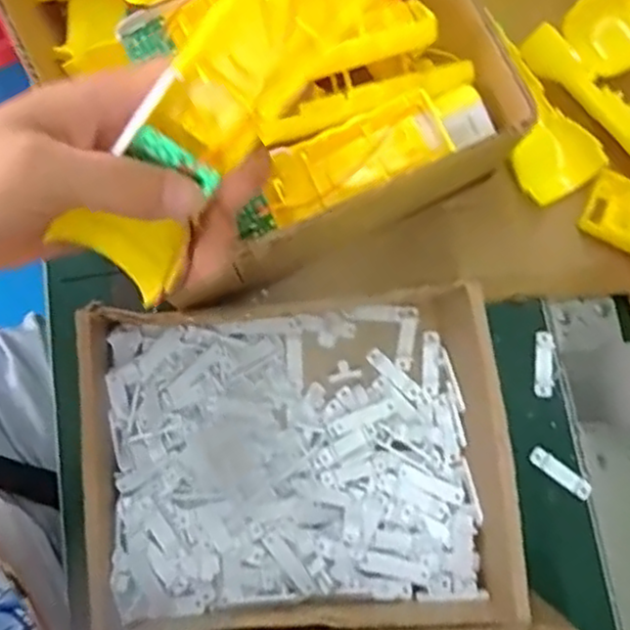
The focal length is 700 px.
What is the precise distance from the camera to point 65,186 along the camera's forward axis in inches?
9.16

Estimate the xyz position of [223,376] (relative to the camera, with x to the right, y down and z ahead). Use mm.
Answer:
(-53, 34, 404)

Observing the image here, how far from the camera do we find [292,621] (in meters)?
0.349

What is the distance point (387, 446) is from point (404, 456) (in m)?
0.011

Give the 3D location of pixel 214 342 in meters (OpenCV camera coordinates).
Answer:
(-0.057, 0.015, 0.396)

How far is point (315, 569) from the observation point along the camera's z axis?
38.5cm

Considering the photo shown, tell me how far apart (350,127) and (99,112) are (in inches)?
6.05

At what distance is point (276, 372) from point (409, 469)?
0.092 m

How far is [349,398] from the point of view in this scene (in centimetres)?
41.6

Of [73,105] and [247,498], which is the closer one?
[73,105]

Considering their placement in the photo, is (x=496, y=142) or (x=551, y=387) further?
(x=551, y=387)

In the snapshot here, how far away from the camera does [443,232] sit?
1.415 ft

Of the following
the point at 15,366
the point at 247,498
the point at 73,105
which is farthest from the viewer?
the point at 15,366

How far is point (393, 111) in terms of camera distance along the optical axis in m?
0.361

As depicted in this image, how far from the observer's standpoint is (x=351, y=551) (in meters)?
0.395

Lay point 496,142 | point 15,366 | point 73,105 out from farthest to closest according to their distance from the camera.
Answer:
point 15,366
point 496,142
point 73,105

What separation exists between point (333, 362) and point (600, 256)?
0.175 m

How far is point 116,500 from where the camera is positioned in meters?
0.383

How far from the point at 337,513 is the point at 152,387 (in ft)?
0.405

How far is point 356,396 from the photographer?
41.3cm

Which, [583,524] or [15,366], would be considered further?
[15,366]

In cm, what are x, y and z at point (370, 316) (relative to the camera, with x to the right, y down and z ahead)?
(3.2, 0.0, 42.1)

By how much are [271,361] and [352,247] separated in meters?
0.090
